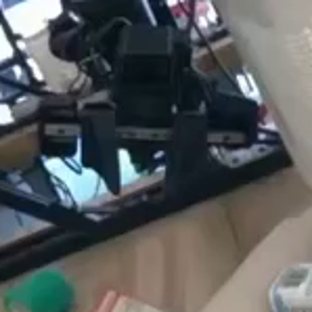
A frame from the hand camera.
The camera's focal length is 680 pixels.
pixel column 160, row 109 distance from viewpoint (inches) = 22.8
pixel column 300, row 38 range from camera (inches) = 14.4
pixel column 208, row 202 camera depth (inches) = 30.0
extra camera distance pixel column 212, row 88 compared to pixel column 262, row 265 (inches) = 5.6
